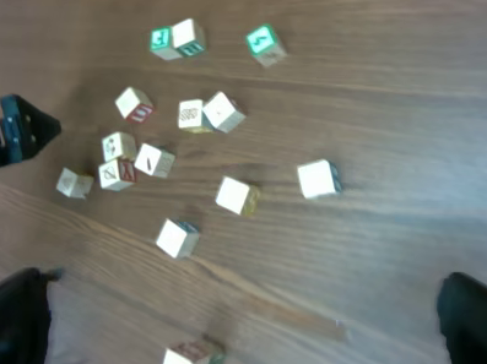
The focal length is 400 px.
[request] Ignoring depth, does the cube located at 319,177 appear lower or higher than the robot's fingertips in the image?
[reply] higher
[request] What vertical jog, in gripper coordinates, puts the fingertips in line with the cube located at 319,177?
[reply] 108 mm down
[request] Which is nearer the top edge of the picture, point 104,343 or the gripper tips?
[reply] the gripper tips
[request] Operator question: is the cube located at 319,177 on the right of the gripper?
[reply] yes
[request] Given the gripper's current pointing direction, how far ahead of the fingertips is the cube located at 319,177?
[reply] about 253 mm
